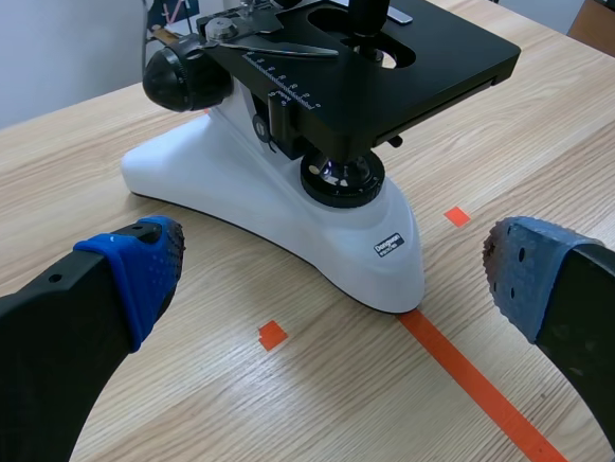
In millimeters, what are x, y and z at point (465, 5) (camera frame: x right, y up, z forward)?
(263, 376, 701)

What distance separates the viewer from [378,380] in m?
0.302

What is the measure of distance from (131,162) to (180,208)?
60 mm

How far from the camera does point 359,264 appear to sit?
302 millimetres

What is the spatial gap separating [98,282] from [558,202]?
44.8 centimetres

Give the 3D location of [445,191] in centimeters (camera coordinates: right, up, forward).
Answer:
(13.9, 4.0, 42.5)

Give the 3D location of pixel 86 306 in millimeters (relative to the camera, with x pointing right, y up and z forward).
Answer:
(-44, -15, 81)

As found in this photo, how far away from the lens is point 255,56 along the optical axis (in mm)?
227

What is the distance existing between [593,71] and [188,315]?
620 mm

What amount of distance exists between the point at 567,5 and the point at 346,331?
182.9cm

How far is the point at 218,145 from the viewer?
1.220 feet

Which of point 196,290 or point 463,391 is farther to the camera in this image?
point 196,290

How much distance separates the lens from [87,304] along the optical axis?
0.082 m

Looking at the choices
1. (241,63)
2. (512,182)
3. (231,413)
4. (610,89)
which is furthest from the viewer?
(610,89)

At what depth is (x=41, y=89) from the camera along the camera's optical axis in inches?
47.57

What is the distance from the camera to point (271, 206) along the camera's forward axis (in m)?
0.336

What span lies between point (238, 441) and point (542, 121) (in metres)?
0.485

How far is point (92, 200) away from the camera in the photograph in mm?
406

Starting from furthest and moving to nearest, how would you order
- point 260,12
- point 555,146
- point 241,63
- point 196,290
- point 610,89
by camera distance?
point 610,89 → point 555,146 → point 196,290 → point 260,12 → point 241,63

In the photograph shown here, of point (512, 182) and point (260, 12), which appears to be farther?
point (512, 182)

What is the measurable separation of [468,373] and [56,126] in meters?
0.501

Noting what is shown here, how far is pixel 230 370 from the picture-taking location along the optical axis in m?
0.303

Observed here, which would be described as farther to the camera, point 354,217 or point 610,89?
point 610,89
